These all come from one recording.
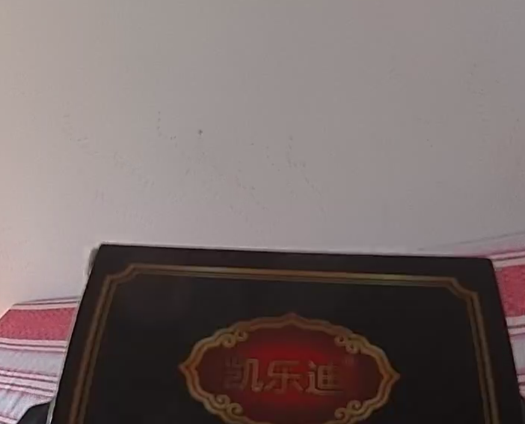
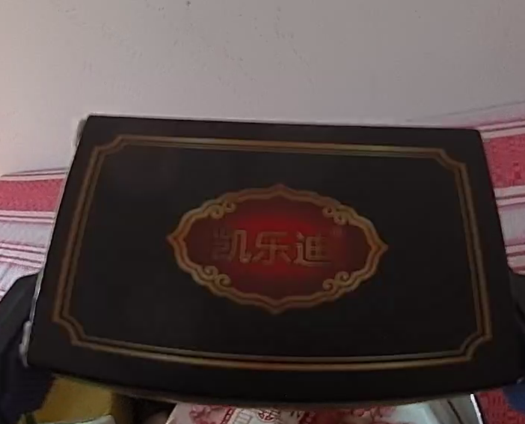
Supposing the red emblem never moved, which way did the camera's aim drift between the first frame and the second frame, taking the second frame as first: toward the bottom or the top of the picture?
the top
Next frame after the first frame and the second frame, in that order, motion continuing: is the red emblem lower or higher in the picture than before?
higher
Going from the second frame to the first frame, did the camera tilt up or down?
up
